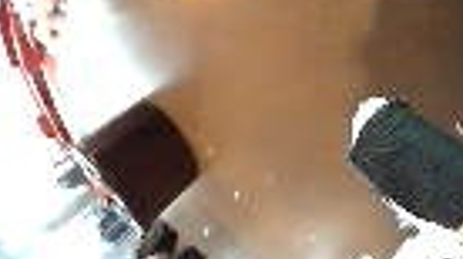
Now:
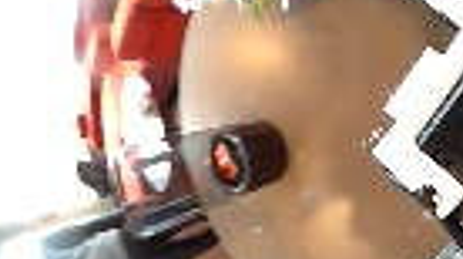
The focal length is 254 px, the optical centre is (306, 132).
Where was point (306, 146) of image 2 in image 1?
[206, 130]
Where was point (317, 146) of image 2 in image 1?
[219, 128]
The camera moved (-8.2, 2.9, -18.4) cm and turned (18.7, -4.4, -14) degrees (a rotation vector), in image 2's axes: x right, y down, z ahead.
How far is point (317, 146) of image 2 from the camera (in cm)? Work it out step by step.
Match in image 1: (219, 128)
Lens distortion: small
Without the rotation = (219, 128) rotated by (-18.7, 4.4, 14) degrees = (231, 192)
Parallax in x = 231 - 317 = -86 px
Pixels from centre = 231 - 306 = -75 px
Depth = (focal length × move right - pixels from centre × move ahead) / parallax = (254 × (-8.2) - (-75) × (-18.4)) / (-86) = (-2082.8 - 1380) / (-86) = -3462.8 / (-86) = 40.3 cm
